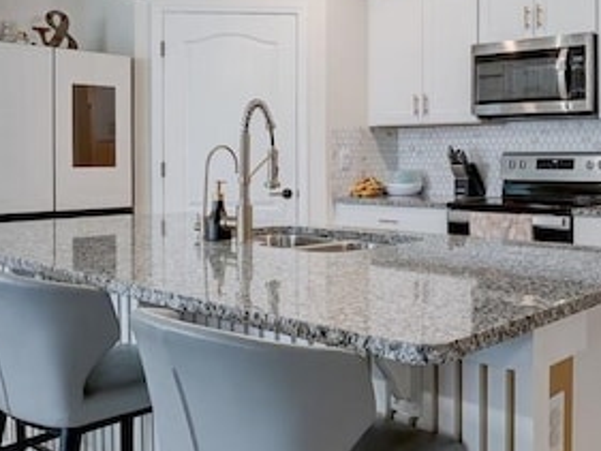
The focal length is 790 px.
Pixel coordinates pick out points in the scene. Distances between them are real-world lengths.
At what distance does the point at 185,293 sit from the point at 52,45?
3500 mm

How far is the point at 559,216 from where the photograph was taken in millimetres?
3727

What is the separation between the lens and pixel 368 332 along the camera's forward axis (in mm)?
1239

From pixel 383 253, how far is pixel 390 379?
1.97 feet

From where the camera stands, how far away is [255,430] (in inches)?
49.0

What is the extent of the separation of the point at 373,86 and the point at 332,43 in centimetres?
41

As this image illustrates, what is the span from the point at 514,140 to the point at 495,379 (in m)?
3.44

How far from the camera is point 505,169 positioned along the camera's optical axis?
4.67 meters

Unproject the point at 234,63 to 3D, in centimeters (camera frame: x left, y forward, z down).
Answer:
(38, 479, -98)

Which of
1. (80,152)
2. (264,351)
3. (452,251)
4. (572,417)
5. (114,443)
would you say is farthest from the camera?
(80,152)

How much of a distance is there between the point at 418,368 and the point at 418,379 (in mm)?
23

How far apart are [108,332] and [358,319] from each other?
2.41ft

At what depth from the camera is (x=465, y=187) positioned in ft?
15.6

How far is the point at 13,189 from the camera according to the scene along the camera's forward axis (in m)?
4.43

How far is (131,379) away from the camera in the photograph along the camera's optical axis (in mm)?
1990

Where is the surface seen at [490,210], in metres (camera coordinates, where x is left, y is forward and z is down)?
(-0.99, 4.02, -0.08)

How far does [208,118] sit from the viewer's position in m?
4.86

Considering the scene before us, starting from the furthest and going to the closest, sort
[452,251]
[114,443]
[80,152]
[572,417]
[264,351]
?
[80,152] → [114,443] → [452,251] → [572,417] → [264,351]

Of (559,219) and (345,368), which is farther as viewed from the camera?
(559,219)

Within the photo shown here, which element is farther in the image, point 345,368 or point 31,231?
point 31,231

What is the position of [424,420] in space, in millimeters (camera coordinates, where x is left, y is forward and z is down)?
(-253, 1593, 390)

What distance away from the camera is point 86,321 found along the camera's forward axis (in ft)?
5.88

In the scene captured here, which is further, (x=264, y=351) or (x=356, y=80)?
(x=356, y=80)
